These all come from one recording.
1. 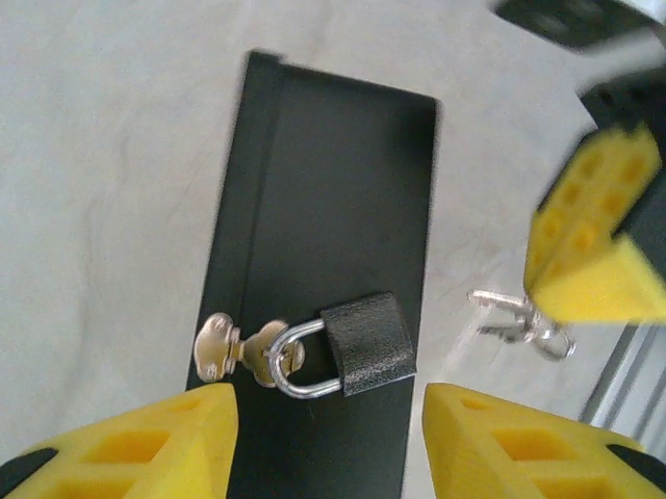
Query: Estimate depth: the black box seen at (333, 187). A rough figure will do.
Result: Approximately 0.16 m
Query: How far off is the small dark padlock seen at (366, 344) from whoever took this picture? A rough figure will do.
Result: Approximately 0.14 m
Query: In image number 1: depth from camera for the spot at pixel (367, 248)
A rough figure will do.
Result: Approximately 0.16 m
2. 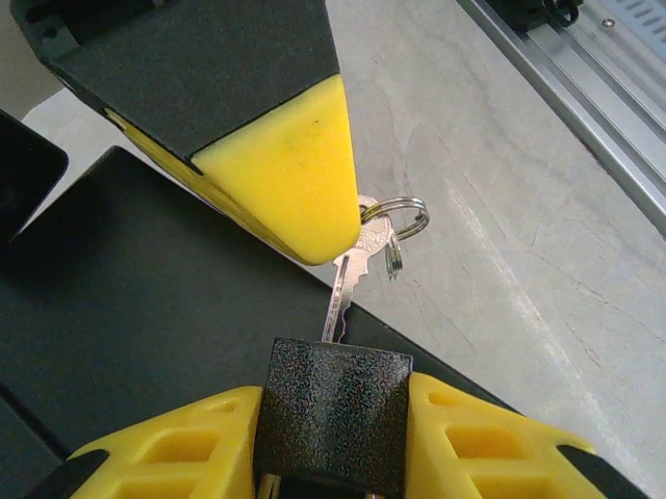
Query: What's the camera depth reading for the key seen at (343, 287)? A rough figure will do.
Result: Approximately 0.11 m
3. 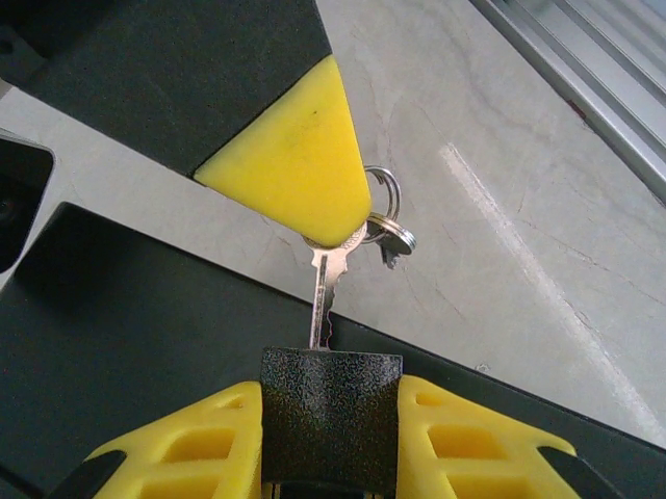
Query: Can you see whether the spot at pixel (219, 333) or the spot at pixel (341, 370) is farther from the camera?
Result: The spot at pixel (219, 333)
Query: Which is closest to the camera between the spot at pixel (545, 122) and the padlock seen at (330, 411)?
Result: The padlock seen at (330, 411)
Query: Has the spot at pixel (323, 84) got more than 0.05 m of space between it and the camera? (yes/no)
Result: Yes
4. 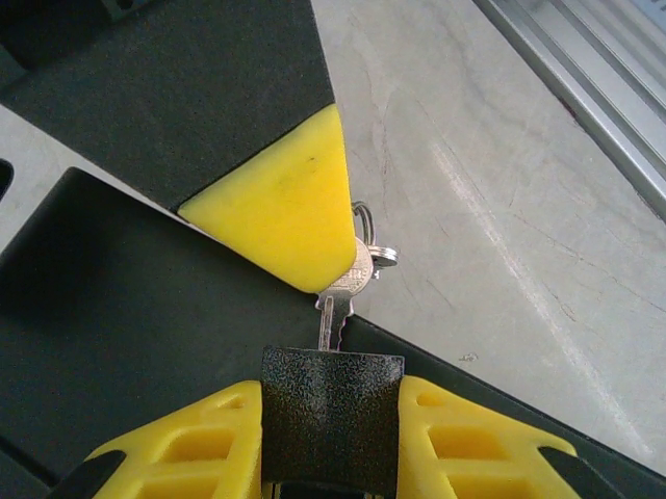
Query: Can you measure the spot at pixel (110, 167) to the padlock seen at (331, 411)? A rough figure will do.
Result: Approximately 0.06 m
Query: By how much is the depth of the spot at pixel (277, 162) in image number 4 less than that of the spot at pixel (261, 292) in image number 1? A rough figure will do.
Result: 0.08 m
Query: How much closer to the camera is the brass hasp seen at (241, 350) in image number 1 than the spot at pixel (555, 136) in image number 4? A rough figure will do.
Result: 0.16 m
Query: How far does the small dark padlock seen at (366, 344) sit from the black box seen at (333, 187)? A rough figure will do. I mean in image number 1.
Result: Approximately 0.06 m
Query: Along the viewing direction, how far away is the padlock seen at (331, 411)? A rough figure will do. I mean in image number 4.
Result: Approximately 0.09 m
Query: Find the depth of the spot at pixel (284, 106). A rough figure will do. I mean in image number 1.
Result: Approximately 0.16 m
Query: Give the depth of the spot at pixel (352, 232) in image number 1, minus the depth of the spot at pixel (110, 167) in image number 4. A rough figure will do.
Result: 0.09 m
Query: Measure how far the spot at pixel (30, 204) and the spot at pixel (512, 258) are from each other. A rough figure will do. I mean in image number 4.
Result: Approximately 0.38 m
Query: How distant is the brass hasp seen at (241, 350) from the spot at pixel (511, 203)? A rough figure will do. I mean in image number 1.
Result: Approximately 0.31 m
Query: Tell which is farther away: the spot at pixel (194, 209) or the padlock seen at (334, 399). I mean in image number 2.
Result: The spot at pixel (194, 209)
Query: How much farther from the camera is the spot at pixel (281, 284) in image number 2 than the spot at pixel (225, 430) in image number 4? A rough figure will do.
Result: 0.04 m
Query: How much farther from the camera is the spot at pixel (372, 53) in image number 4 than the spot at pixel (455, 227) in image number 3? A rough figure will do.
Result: 0.05 m
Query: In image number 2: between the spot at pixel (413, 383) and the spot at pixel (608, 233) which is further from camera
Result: The spot at pixel (608, 233)
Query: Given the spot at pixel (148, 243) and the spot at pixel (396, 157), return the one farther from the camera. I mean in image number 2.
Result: The spot at pixel (396, 157)
